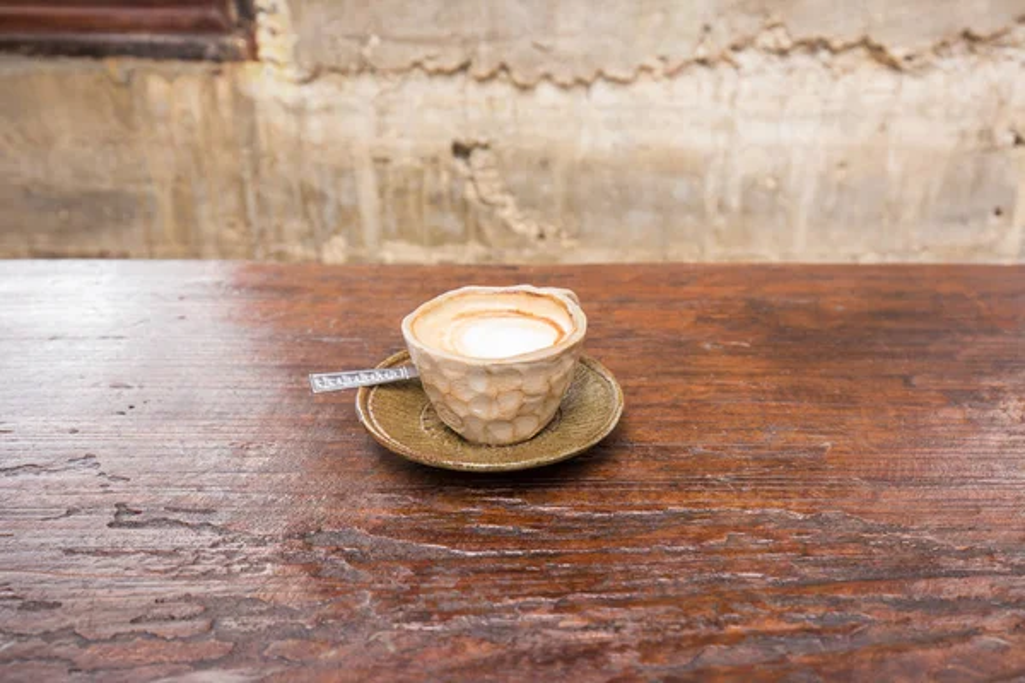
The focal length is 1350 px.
* **real distance the surface at (1010,584) to the brass saucer near (451,451):** 11.0 inches
* **distance from the cup rim near (509,359) to the stone mug near (497,379):** 0.5 inches
* **the stone mug near (497,379) observed depth:** 27.2 inches
* **the surface at (750,299) distance to camera:** 36.7 inches
* **the surface at (750,299) to the surface at (938,535) dist:** 11.9 inches
* **the surface at (1010,584) vs the surface at (737,311) closest:** the surface at (1010,584)
* **depth at the brass saucer near (451,451):** 27.9 inches
* **range to the cup rim near (509,359):** 27.1 inches
